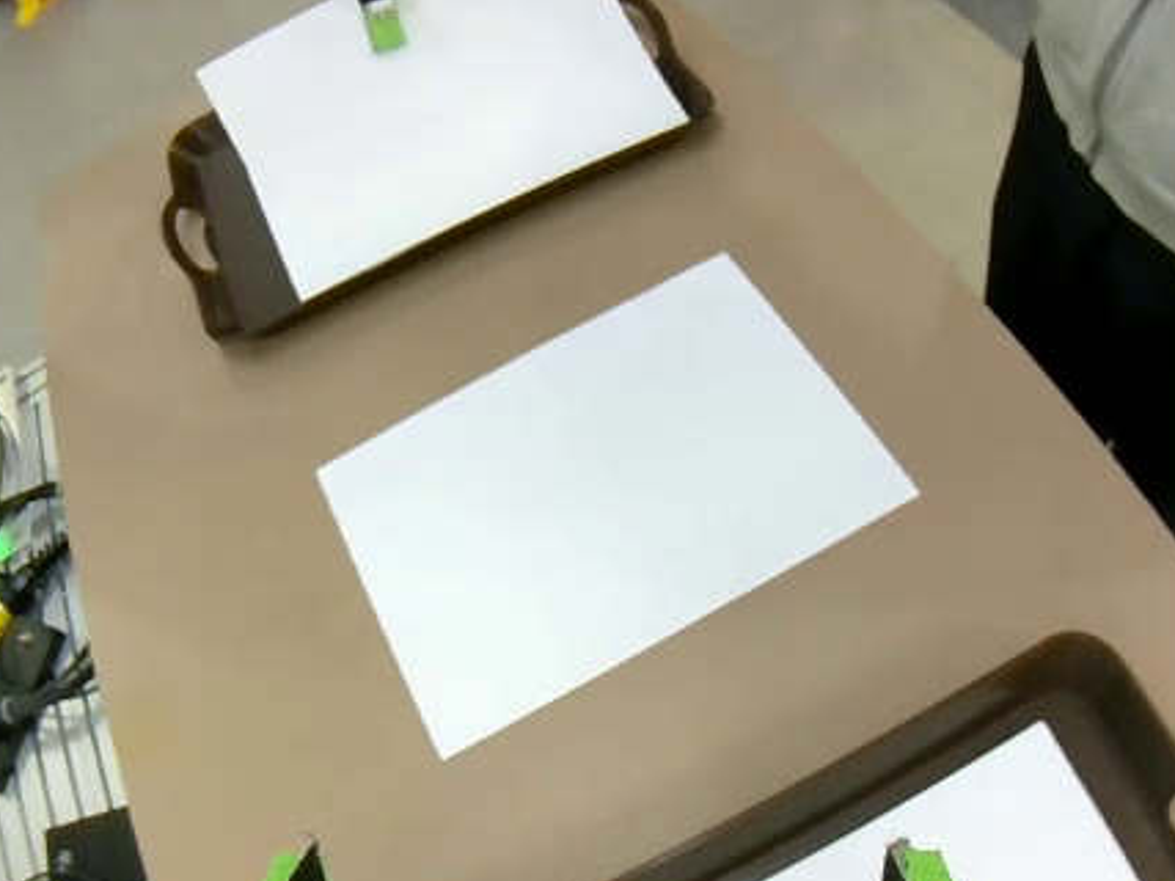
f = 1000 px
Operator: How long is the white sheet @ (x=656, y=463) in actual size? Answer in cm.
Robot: 25.7 cm
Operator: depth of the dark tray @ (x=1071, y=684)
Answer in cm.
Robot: 40.7 cm
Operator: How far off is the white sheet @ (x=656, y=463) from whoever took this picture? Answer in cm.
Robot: 49.7 cm
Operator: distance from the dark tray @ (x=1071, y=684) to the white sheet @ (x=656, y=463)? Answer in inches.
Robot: 8.9 in
